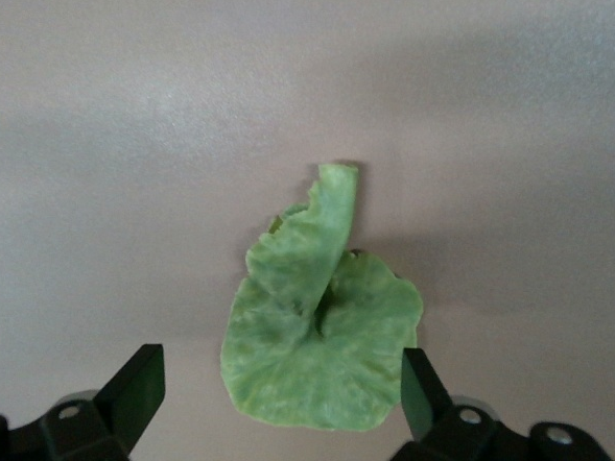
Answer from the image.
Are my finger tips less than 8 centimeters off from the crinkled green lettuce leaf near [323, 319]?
yes
